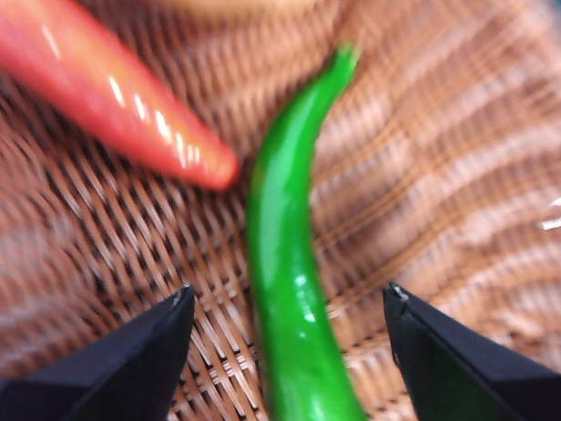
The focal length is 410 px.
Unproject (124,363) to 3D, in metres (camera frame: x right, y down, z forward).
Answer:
(-0.032, 0.032, 0.087)

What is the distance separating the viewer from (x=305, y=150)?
157 mm

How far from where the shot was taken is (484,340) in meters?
0.09

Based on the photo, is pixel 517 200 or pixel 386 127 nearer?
pixel 517 200

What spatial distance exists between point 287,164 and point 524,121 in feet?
0.27

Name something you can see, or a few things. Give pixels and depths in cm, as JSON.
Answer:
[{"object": "red-orange vegetable", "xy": [112, 97], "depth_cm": 13.2}, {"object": "pepper", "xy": [289, 270], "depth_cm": 14.3}]

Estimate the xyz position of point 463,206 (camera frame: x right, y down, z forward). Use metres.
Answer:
(0.070, -0.002, 0.157)

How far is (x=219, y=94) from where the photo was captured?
16.8 centimetres

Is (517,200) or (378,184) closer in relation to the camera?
(517,200)

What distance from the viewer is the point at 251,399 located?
0.506ft

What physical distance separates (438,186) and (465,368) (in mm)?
92

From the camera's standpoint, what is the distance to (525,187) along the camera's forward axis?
5.62 inches

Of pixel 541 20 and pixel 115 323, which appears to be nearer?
pixel 541 20

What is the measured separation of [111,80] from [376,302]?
12.2 centimetres

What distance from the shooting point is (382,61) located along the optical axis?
0.16 metres

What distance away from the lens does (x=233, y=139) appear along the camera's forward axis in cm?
16.5

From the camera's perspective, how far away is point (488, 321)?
16.1 centimetres

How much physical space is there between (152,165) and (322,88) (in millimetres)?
72
